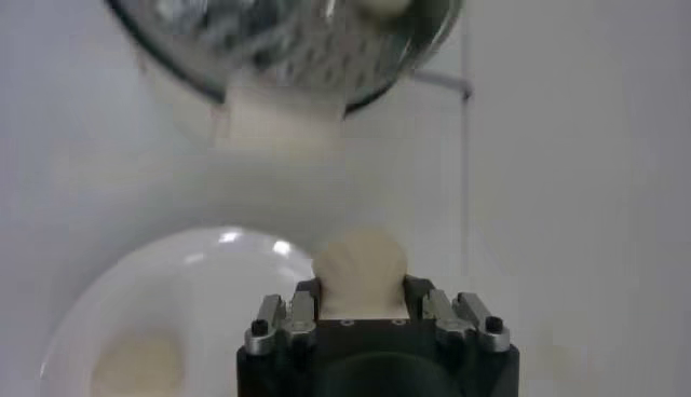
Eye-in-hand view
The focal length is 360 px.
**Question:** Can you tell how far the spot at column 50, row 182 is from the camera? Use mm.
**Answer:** About 359 millimetres.

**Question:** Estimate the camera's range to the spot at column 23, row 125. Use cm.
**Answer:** About 35.5 centimetres.

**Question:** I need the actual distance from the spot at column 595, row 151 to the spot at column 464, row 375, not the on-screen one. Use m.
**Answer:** About 0.726 metres.

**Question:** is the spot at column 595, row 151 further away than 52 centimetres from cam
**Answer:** Yes.

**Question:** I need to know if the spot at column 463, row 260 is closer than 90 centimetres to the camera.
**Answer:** Yes.

